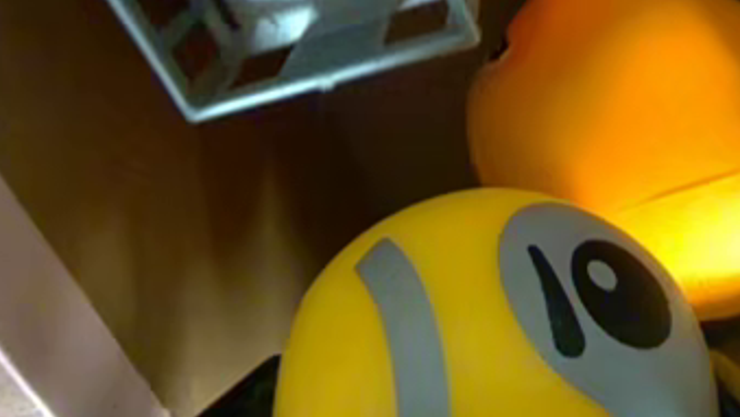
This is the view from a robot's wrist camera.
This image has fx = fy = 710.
pixel x=459, y=306 depth ... 74 millimeters
pixel x=645, y=372 depth ... 72 millimeters
pixel x=727, y=123 depth ... 96 millimeters
pixel x=459, y=404 depth ... 69 millimeters
pixel x=621, y=18 depth ... 104 millimeters
pixel x=245, y=75 depth ... 94 millimeters
